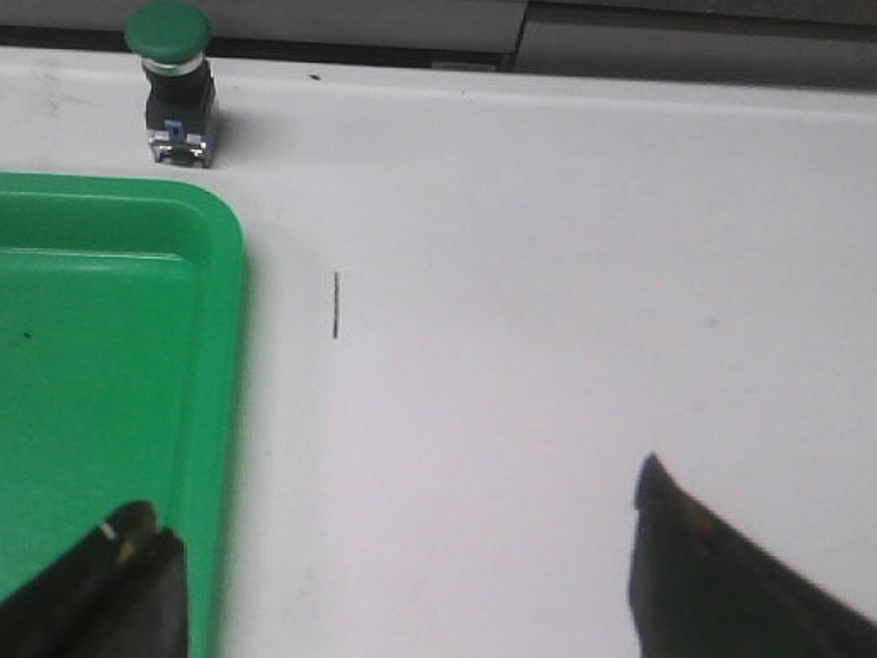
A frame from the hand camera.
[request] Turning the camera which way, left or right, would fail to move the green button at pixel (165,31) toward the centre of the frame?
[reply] right
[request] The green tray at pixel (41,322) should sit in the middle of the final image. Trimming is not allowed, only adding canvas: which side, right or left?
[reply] left
